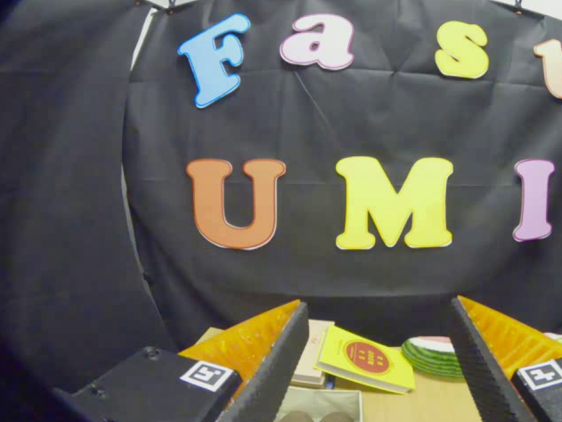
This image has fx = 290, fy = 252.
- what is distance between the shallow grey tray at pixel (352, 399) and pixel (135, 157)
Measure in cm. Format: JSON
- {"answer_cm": 106.8}
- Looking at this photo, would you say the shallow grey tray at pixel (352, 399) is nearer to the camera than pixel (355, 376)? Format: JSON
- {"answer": true}
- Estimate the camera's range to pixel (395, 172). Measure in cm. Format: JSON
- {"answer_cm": 79.9}
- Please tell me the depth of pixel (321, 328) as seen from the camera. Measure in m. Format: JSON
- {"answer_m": 0.795}
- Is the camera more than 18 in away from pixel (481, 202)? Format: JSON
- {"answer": true}
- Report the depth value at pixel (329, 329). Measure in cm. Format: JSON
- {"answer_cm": 72.4}
